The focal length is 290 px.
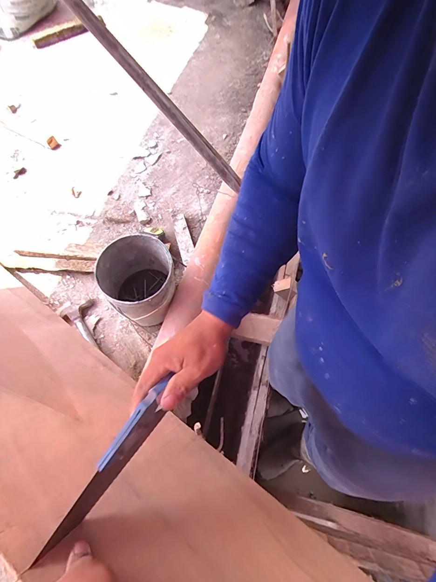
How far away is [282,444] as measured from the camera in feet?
3.846

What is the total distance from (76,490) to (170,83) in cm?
168.6

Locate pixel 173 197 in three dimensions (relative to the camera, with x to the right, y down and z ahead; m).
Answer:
(-0.151, -0.318, 0.991)

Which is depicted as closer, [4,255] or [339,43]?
[339,43]

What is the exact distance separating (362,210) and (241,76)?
137.0cm

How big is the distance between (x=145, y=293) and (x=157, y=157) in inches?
21.39

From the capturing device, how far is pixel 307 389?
1.951 ft

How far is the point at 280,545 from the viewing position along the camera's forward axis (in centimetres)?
45.5

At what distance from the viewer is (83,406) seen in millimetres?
527

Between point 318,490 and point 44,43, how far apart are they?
2.110 metres

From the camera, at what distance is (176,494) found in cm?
45.3

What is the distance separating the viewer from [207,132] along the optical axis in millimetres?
1112

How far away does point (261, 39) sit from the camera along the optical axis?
4.320 feet

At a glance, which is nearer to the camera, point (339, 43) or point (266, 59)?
point (339, 43)

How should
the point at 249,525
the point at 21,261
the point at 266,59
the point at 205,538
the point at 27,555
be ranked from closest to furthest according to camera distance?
1. the point at 27,555
2. the point at 205,538
3. the point at 249,525
4. the point at 21,261
5. the point at 266,59

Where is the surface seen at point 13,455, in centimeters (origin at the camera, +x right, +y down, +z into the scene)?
(-28.4, 22.9, 40.6)

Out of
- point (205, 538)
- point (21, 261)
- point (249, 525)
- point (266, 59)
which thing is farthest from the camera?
point (266, 59)

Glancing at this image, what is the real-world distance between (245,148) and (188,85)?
49.8 cm

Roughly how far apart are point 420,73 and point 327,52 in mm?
72

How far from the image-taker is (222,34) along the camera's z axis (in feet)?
4.434

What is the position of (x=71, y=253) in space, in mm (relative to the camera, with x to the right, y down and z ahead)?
(-428, -110, 855)

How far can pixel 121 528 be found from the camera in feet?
1.248

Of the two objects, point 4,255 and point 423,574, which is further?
point 4,255
